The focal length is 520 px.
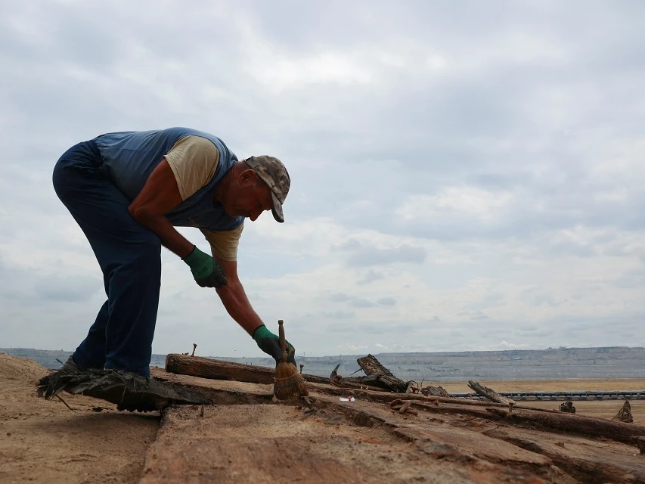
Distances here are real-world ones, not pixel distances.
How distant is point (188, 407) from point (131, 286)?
26.7 inches

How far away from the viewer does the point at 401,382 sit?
190 inches

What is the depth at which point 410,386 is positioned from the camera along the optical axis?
462 cm

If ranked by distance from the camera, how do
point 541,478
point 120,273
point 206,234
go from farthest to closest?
1. point 206,234
2. point 120,273
3. point 541,478

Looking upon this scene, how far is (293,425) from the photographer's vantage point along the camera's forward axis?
2.20m

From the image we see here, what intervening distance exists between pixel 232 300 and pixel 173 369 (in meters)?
1.20

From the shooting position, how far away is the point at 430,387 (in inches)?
186

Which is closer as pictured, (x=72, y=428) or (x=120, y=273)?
(x=72, y=428)

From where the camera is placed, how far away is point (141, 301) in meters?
2.69

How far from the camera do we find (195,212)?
3.25 meters

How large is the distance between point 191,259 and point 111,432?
43.0 inches

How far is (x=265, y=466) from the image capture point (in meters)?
1.44

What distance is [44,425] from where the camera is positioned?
7.56ft

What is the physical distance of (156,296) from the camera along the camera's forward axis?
9.07 ft

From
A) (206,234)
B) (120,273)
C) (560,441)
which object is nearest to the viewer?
(560,441)

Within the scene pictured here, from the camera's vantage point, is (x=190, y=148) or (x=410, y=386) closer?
(x=190, y=148)

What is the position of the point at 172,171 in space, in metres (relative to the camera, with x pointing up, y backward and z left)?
(0.37, -2.74, 0.80)

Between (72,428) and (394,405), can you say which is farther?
(394,405)

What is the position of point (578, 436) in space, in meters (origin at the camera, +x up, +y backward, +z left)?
(-0.94, -2.56, -1.23)

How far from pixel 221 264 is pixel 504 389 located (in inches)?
802

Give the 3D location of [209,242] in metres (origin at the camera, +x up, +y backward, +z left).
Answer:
(0.00, -3.73, 0.81)

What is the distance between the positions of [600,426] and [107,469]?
88.6 inches

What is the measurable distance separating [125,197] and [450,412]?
221 cm
